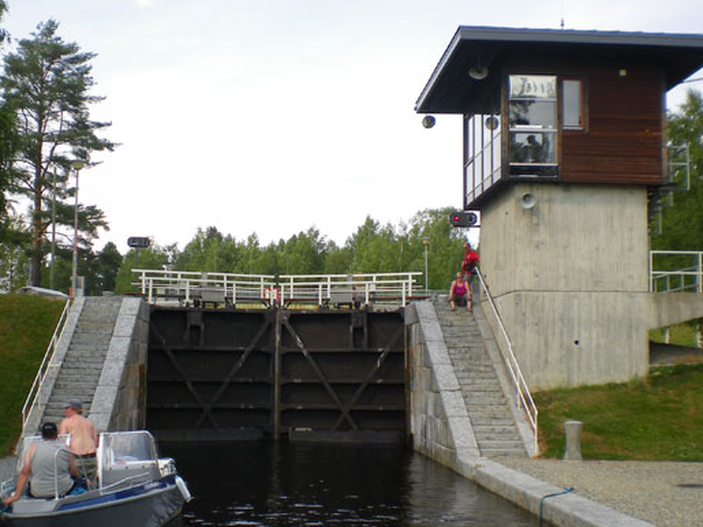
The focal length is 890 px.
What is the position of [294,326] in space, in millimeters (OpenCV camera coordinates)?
(-1859, 2058, 28775)

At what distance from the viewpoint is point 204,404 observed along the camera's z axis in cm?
2775

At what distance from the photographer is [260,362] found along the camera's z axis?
93.7ft

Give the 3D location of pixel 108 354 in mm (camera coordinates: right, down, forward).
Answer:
(-6451, 2410, 23372)

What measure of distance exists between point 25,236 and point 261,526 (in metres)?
46.7

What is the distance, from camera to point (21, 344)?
24.5 m

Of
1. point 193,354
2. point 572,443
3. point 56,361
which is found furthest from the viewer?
point 193,354

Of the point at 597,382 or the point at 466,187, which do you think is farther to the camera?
the point at 466,187

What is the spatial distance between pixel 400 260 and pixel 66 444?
66625 mm

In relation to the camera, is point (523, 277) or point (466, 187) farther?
point (466, 187)

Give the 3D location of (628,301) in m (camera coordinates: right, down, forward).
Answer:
(7.21, 0.99, 23.65)

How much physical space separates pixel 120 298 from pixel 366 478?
11454 mm

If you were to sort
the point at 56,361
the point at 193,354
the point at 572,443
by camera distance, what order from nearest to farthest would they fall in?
the point at 572,443 → the point at 56,361 → the point at 193,354

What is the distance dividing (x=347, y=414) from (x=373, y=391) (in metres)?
1.19

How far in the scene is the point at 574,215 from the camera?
2382cm

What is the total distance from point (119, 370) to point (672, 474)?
13.3 m

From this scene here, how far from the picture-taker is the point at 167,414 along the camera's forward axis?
2769cm

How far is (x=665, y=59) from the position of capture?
24513 mm

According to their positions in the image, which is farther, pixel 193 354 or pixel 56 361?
pixel 193 354

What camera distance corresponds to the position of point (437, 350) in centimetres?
2419

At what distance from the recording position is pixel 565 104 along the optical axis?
24129mm

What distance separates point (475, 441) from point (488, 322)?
632 centimetres

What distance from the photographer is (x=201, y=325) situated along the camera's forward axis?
27.9 meters
